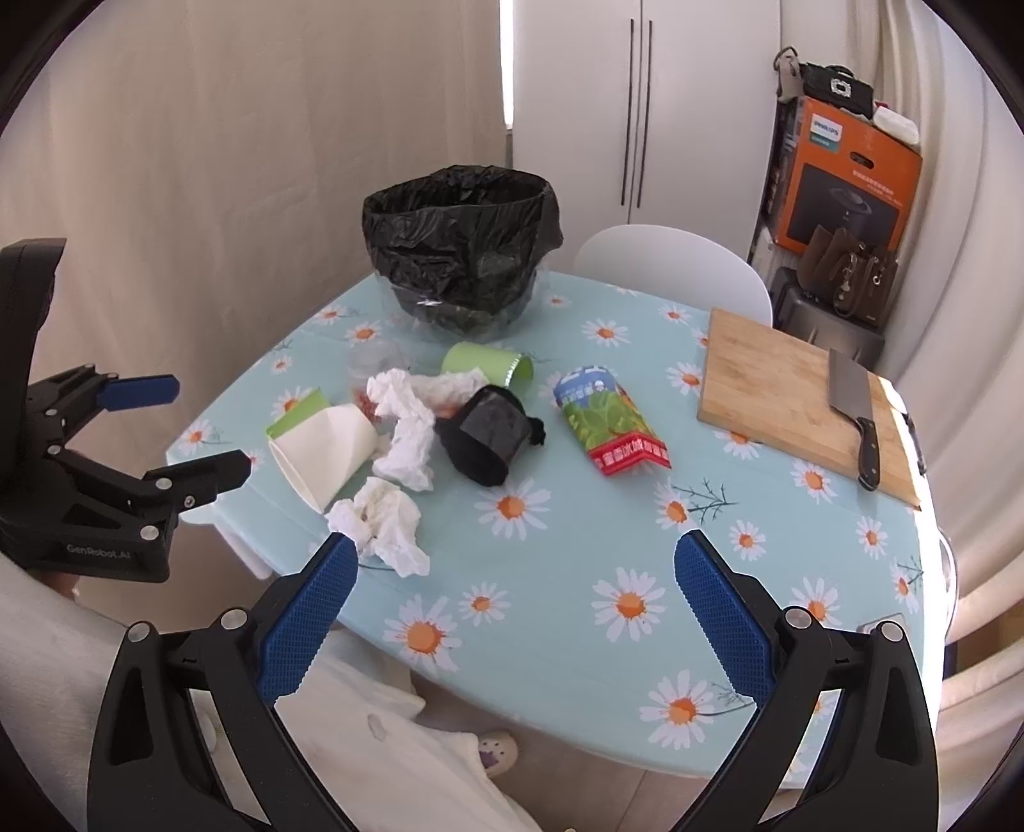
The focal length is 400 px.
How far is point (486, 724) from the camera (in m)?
0.72
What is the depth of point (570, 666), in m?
0.24
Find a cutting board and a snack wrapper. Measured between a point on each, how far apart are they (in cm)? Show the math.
Cutting board: at (766, 383), depth ≈ 41.9 cm
Snack wrapper: at (602, 414), depth ≈ 35.6 cm
Gap in the image plane ≈ 24.1 cm
Depth gap = 41.9 - 35.6 = 6.3 cm
Distance = √(gap in the image plane² + depth gap²) = √(24.1² + 6.3²) = 24.9 cm
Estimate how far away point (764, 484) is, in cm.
34.0
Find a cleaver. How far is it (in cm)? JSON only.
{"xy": [848, 379], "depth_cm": 41.6}
